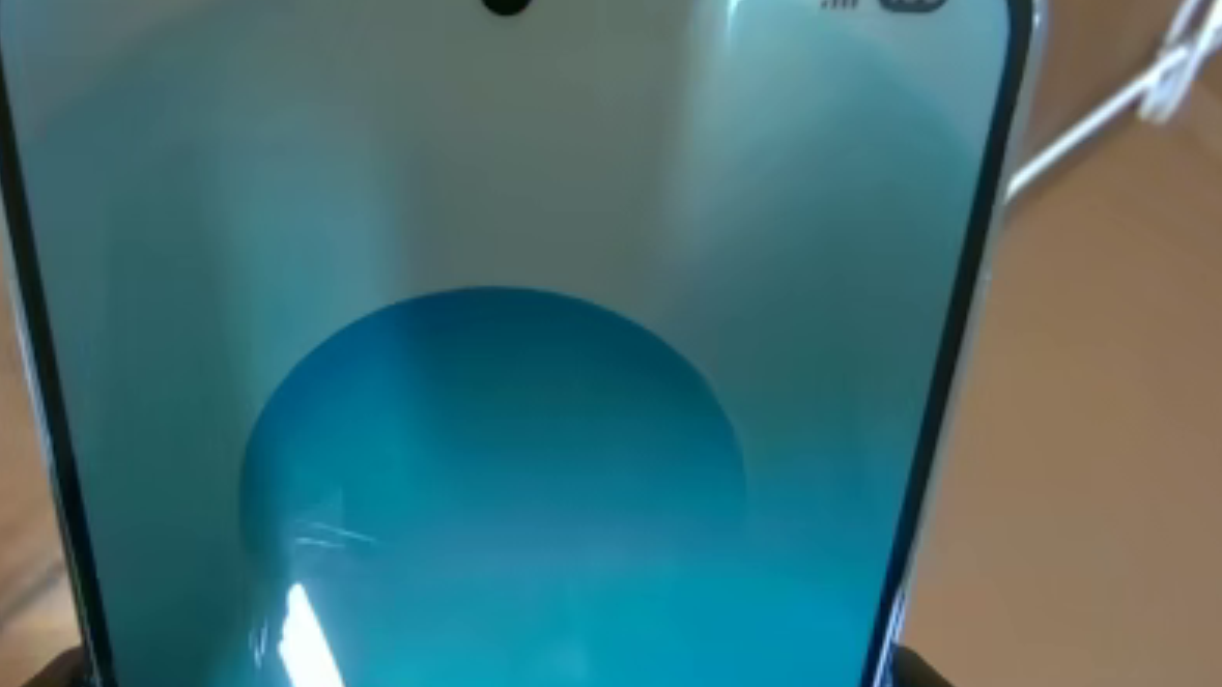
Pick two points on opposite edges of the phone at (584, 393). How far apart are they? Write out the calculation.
Real span: about 6.6 cm
Edges: (35, 393), (949, 393)
Apparent span = 949 - 35 = 914 px
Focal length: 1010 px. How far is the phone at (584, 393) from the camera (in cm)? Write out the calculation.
Depth = focal length * real span / apparent span = 1010 * 6.6 / 914 = 7.3 cm
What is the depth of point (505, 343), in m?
0.07
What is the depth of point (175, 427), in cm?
7.4
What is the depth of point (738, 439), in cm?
7.4
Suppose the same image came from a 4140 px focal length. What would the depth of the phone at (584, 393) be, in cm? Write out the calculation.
Depth = focal length * real span / apparent span = 4140 * 6.6 / 914 = 29.9 cm
